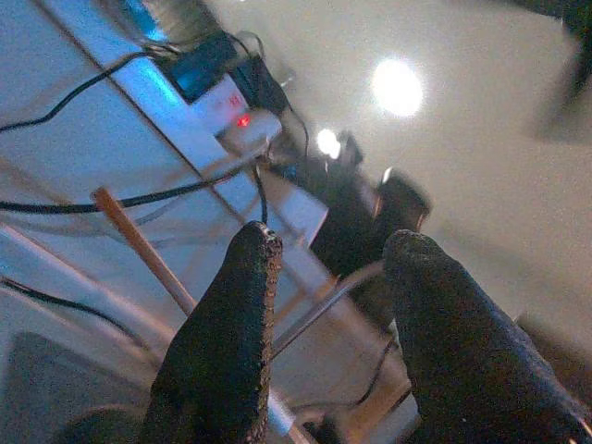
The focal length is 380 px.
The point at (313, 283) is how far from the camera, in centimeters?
Around 51.5 centimeters.
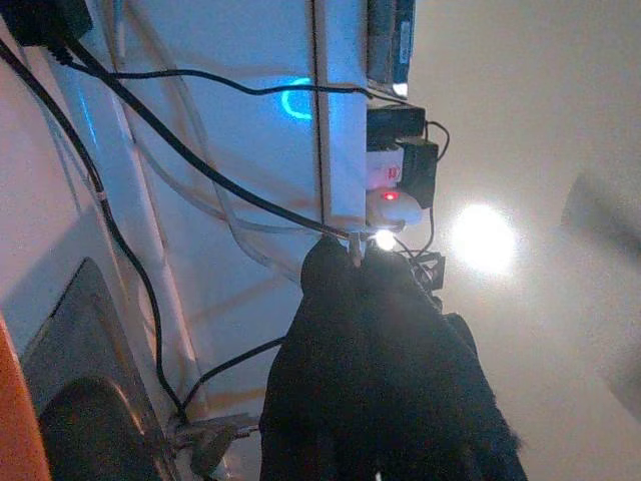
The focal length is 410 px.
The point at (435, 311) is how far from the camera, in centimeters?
Around 7.1 centimeters.
